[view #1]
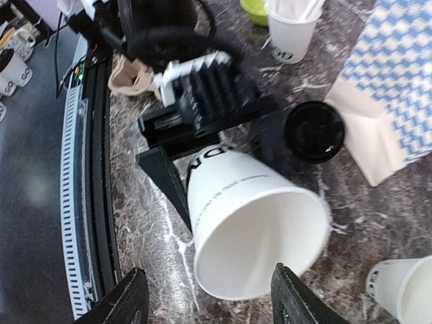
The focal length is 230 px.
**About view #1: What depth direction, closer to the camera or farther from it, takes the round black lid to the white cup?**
closer

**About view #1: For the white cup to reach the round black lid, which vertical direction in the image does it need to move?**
up

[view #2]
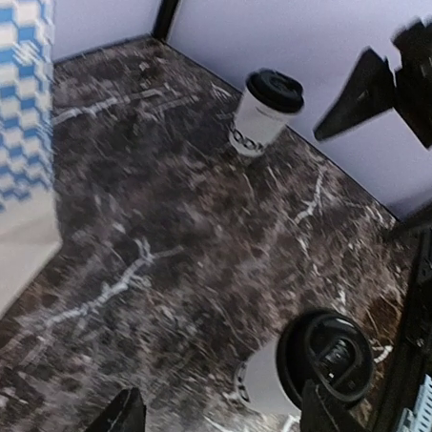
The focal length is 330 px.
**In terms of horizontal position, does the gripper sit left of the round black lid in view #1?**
yes

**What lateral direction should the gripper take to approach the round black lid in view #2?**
right

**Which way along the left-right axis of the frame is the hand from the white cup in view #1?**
left

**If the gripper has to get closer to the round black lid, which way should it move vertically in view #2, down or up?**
up

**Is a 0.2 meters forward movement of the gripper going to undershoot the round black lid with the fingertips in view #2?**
yes

